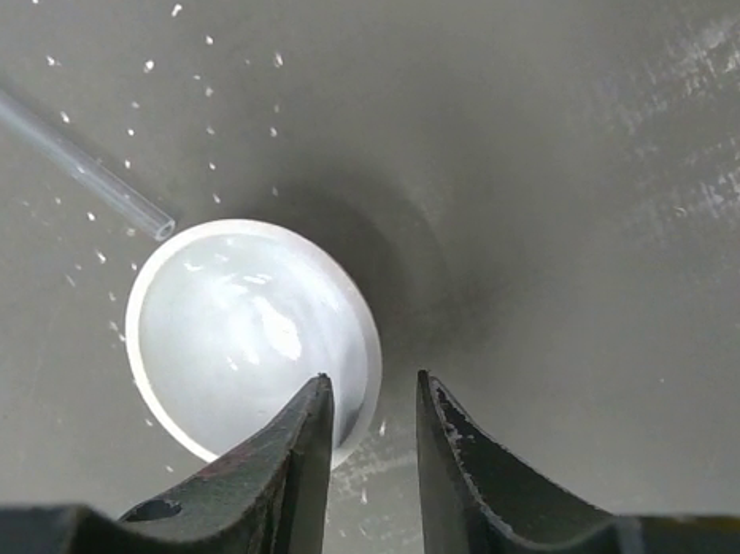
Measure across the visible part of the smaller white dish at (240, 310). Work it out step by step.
Actual span ≈ 6.3 cm
Edge pixels: (126, 336), (379, 346)
Span in pixels = √((379 - 126)² + (346 - 336)²) = 253 px
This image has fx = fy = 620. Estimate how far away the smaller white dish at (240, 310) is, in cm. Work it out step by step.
Depth = focal length · actual span / span in pixels = 620 · 6.3 / 253 = 15.4 cm
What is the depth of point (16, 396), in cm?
20.1
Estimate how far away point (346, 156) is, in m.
0.151
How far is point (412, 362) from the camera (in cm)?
15.9
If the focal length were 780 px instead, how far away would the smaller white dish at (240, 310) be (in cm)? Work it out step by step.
Depth = focal length · actual span / span in pixels = 780 · 6.3 / 253 = 19.4 cm
